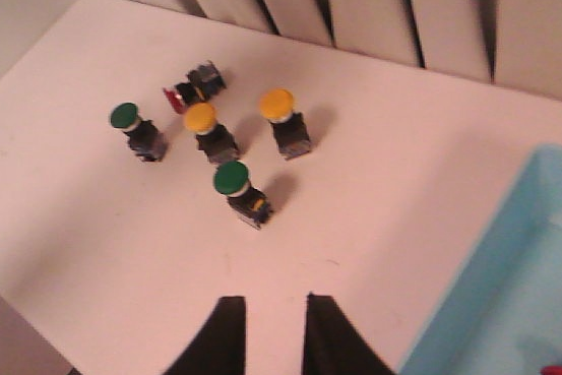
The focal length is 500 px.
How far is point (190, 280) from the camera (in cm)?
54.5
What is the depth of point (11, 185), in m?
0.721
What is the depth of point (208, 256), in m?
0.553
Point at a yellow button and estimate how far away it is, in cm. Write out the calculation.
Position in the image: (277, 102)
Edges: (259, 103), (293, 103)
Span in the image = 293 − 259 = 34 px
True span ≈ 3.8 cm
Depth = focal length × true span / span in the image = 500 × 3.8 / 34 = 55.9 cm
